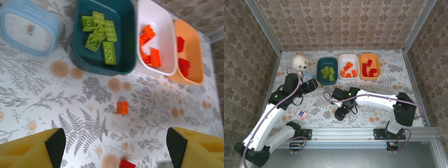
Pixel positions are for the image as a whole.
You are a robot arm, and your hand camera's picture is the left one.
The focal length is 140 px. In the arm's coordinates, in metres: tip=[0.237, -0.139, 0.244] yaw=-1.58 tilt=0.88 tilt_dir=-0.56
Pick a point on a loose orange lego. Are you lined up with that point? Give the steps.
Loose orange lego: at (122, 107)
Where the gripper would land if lowered straight down: (57, 126)
Offset right in the picture ~ 0.146 m
Offset up in the picture ~ 0.041 m
Picture right, in the arm's axes = (cos(yaw), sin(yaw)) = (cos(-1.58), sin(-1.58)) = (-0.009, -1.000)
Picture up, in the arm's axes = (-sin(yaw), cos(yaw)) = (1.000, -0.009)
Move = offset right * picture right + offset up * picture up = 0.146 * (-0.009, -1.000) + 0.041 * (1.000, -0.009) = (0.040, -0.146) m
Target = tip + move = (0.237, -0.139) + (0.040, -0.146) = (0.277, -0.285) m
Distance to move = sqrt(0.040**2 + (-0.146)**2) = 0.151 m
Lined up (within 0.02 m)? 0.151 >= 0.02, so no
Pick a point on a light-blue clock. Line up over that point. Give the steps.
Light-blue clock: at (28, 26)
Where the gripper would land if lowered straight down: (57, 126)
Offset right in the picture ~ -0.073 m
Offset up in the picture ~ 0.164 m
Picture right, in the arm's axes = (cos(yaw), sin(yaw)) = (cos(-1.58), sin(-1.58)) = (-0.009, -1.000)
Picture up, in the arm's axes = (-sin(yaw), cos(yaw)) = (1.000, -0.009)
Move = offset right * picture right + offset up * picture up = -0.073 * (-0.009, -1.000) + 0.164 * (1.000, -0.009) = (0.165, 0.072) m
Target = tip + move = (0.237, -0.139) + (0.165, 0.072) = (0.402, -0.067) m
Distance to move = sqrt(0.165**2 + 0.072**2) = 0.180 m
Already lined up (within 0.02 m)? 0.180 >= 0.02, so no
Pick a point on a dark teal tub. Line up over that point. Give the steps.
Dark teal tub: at (124, 42)
Where the gripper would land if lowered straight down: (57, 126)
Offset right in the picture ~ 0.160 m
Offset up in the picture ~ 0.230 m
Picture right, in the arm's axes = (cos(yaw), sin(yaw)) = (cos(-1.58), sin(-1.58)) = (-0.009, -1.000)
Picture up, in the arm's axes = (-sin(yaw), cos(yaw)) = (1.000, -0.009)
Move = offset right * picture right + offset up * picture up = 0.160 * (-0.009, -1.000) + 0.230 * (1.000, -0.009) = (0.229, -0.162) m
Target = tip + move = (0.237, -0.139) + (0.229, -0.162) = (0.466, -0.301) m
Distance to move = sqrt(0.229**2 + (-0.162)**2) = 0.281 m
Already lined up (within 0.02 m)? 0.281 >= 0.02, so no
